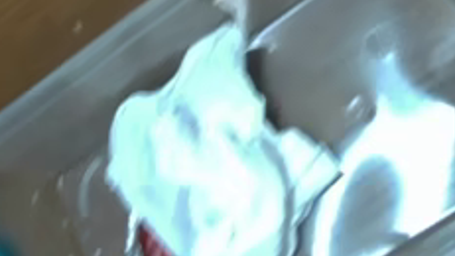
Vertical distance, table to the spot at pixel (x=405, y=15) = 0 in
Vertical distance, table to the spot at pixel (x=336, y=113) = 0 in
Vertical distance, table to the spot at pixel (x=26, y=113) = 4 in
